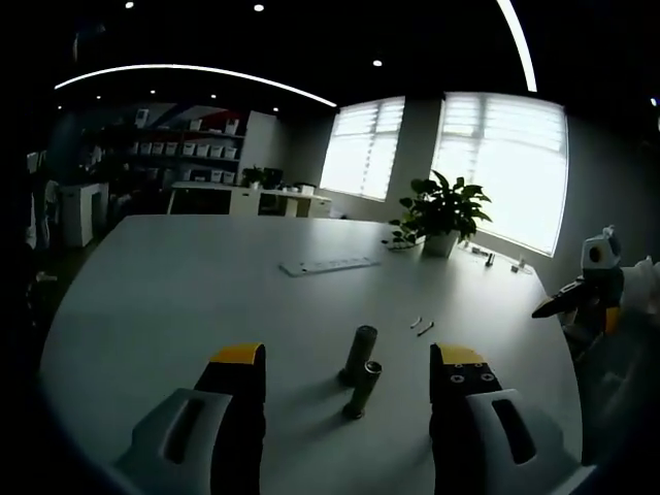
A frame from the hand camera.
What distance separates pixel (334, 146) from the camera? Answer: The depth is 157.8 in.
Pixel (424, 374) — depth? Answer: About 8.4 in.
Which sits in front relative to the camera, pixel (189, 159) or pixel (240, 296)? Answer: Pretty sure it's pixel (240, 296).
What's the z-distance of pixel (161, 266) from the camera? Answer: Depth: 11.7 in.
